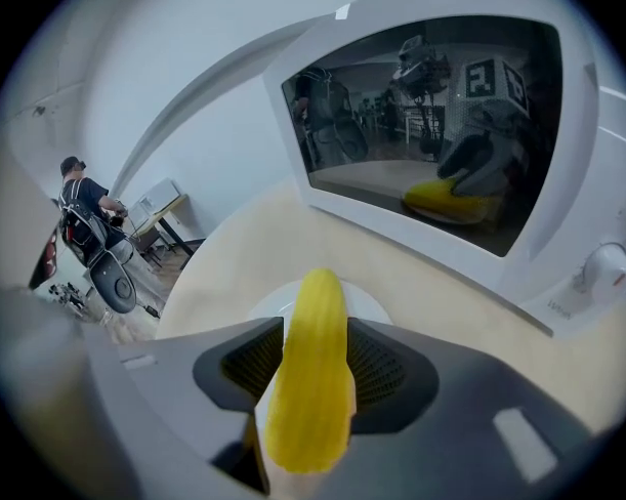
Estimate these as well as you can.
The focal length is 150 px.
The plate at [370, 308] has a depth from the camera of 137 millimeters.
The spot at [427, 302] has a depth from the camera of 130 millimeters.
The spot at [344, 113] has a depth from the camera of 124 millimeters.
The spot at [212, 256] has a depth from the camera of 288 millimeters.
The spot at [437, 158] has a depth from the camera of 89 millimeters.
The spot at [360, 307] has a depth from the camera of 141 millimeters.
